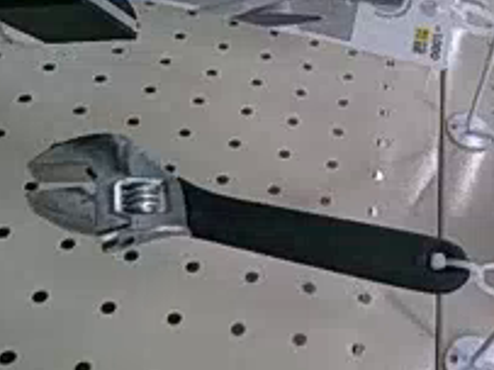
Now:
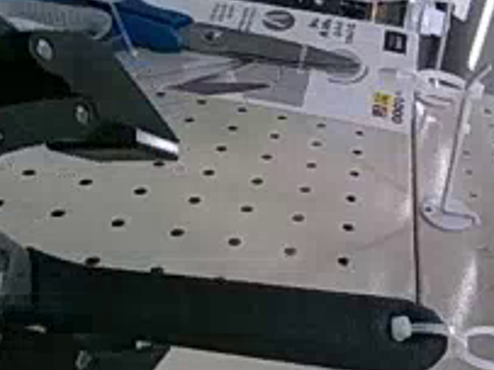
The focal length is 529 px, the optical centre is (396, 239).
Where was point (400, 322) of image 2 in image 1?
[437, 257]
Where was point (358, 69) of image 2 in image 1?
[402, 2]
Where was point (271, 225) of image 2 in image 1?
[315, 138]
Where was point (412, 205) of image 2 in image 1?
[439, 123]
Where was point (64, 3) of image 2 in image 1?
out of view
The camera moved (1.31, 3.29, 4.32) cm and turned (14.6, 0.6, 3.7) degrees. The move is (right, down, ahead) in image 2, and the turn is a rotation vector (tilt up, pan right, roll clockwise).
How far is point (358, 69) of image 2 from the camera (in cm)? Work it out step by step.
Same point in image 1: (402, 2)
Lens distortion: small
Without the rotation = (402, 2) rotated by (-14.6, -0.6, -3.7) degrees = (386, 150)
Shift in y = 150 - 69 = 81 px
Pixels from centre = 150 - 239 = -89 px
Depth = (focal length * move down - pixels from centre * move ahead) / shift = (529 * 3.29 - (-89) * 4.32) / 81 = (1740.41 - (-384.48)) / 81 = 2124.89 / 81 = 26.2 cm
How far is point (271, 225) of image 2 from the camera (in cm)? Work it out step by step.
Same point in image 1: (315, 138)
Lens distortion: small
Without the rotation = (315, 138) rotated by (-14.6, -0.6, -3.7) degrees = (309, 279)
Shift in y = 279 - 225 = 54 px
Pixels from centre = 279 - 239 = 40 px
Depth = (focal length * move down - pixels from centre * move ahead) / shift = (529 * 3.29 - 40 * 4.32) / 54 = (1740.41 - 172.8) / 54 = 1567.61 / 54 = 29.0 cm
